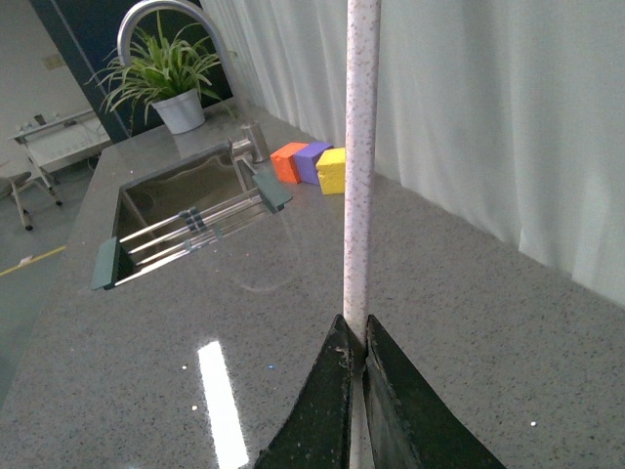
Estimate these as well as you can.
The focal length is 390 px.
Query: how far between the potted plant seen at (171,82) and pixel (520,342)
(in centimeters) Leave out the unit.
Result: 122.7
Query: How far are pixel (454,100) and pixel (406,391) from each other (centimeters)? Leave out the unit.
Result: 43.1
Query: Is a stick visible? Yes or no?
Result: Yes
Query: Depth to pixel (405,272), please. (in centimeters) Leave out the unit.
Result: 47.1
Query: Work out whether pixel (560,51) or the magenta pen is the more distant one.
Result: Can't see any magenta pen
